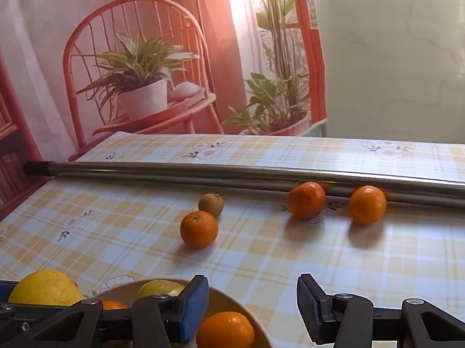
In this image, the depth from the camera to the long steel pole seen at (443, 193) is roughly 282 mm.
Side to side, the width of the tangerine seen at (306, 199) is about 39 mm.
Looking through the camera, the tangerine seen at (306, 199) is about 306 mm away.
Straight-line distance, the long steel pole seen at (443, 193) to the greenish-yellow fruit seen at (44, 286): 345 mm.
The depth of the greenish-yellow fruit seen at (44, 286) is 159 mm.
